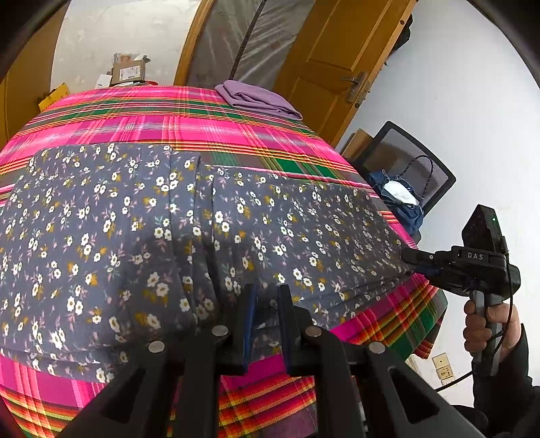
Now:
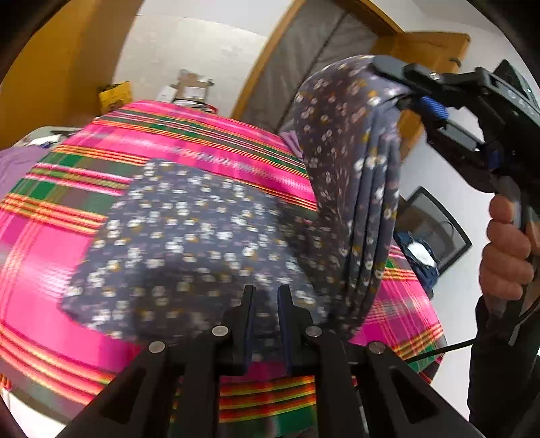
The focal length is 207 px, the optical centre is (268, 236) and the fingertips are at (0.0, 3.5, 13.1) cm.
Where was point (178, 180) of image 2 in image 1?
[53, 166]
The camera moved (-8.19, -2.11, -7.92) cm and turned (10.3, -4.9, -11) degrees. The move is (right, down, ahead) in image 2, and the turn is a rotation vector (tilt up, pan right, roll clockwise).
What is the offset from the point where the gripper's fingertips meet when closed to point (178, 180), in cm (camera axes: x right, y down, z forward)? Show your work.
Match in image 1: (53, 166)
Lens distortion: too large to triangulate
Estimated depth ≈ 22.0 cm
Right of the camera ≈ -10.5 cm
Down from the camera ≈ -6.5 cm
From the fingertips = (right, down, depth) − fingertips = (-10.5, -6.5, 22.0) − (0.0, 3.5, 13.1) = (-10.5, -10.0, 8.9) cm
Would the fingertips close on that exact spot? no
